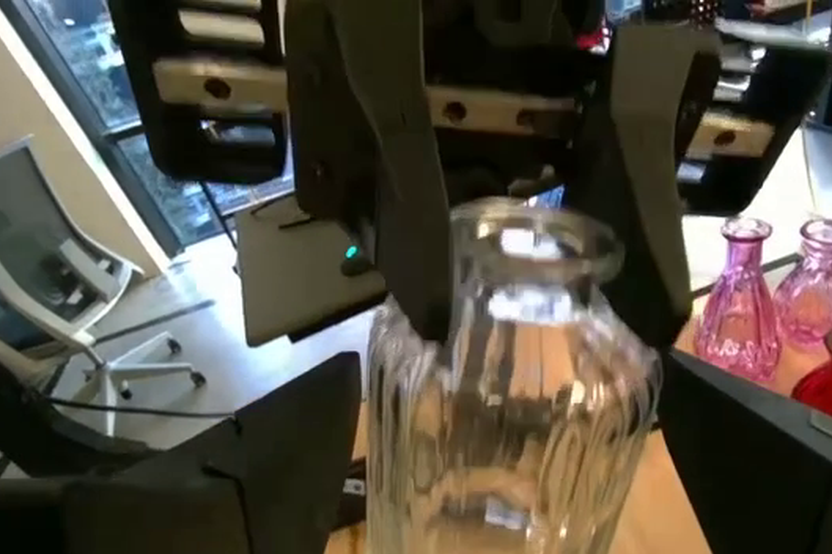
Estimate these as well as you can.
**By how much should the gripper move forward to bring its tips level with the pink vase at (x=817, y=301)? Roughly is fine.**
30 cm

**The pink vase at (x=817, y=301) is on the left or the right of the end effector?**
Right

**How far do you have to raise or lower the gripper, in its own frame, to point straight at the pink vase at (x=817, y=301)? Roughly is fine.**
Down by 11 cm

